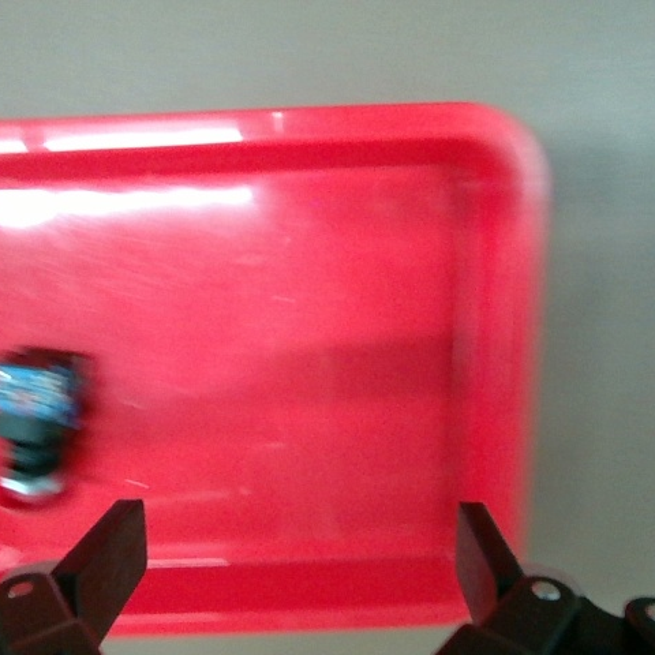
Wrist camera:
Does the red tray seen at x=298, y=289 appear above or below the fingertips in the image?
Above.
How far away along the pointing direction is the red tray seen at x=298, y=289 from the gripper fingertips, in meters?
0.104
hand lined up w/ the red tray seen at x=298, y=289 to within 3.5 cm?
No.
